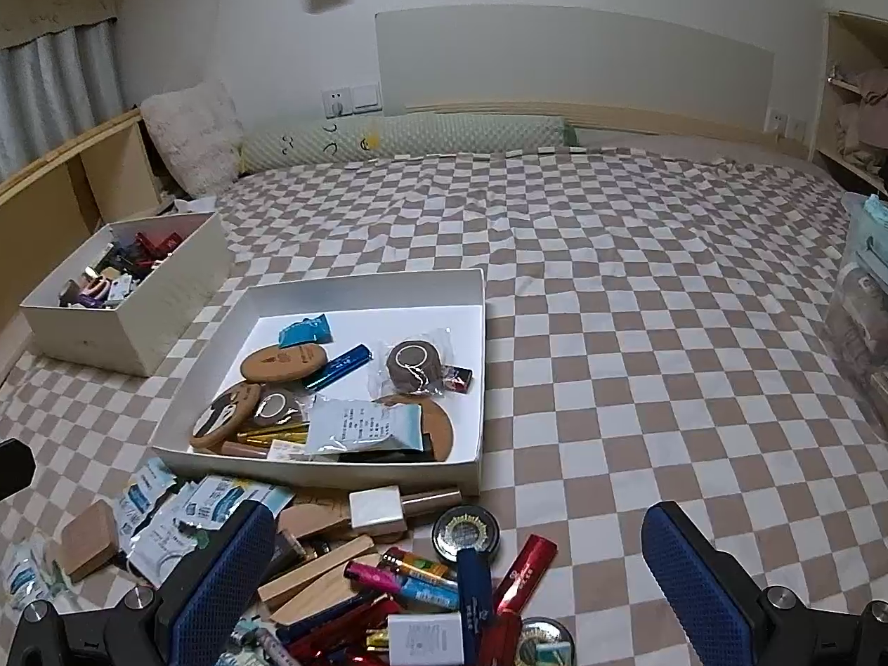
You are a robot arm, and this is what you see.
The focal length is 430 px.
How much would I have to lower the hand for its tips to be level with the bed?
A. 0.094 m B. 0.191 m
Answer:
B
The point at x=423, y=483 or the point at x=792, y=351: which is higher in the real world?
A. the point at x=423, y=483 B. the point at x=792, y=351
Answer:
A
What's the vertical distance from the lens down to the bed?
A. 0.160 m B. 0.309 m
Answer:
B
